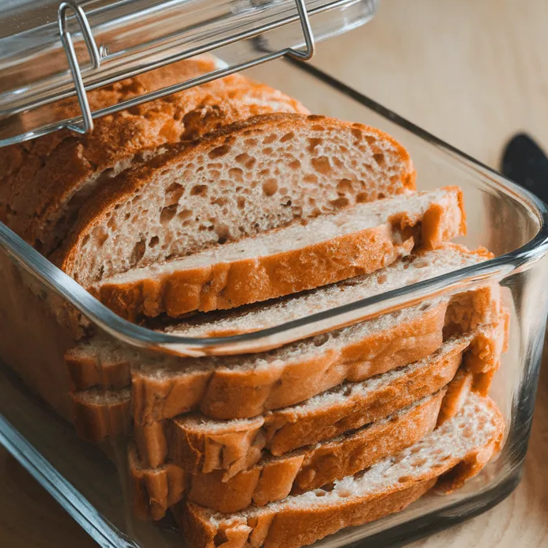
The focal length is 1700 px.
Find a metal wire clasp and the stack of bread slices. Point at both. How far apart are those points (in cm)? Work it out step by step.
Metal wire clasp: at (188, 54), depth ≈ 43.0 cm
Stack of bread slices: at (248, 267), depth ≈ 43.1 cm
Gap across the image ≈ 5.6 cm
Depth gap = 43.1 - 43.0 = 0.1 cm
Total distance = sqrt(gap across the image^2 + depth gap^2) = sqrt(5.6^2 + 0.1^2) = 5.6 cm
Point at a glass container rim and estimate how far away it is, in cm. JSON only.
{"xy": [283, 328], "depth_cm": 38.2}
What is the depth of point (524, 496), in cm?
46.8
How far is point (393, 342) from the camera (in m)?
0.412
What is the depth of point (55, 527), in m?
0.462
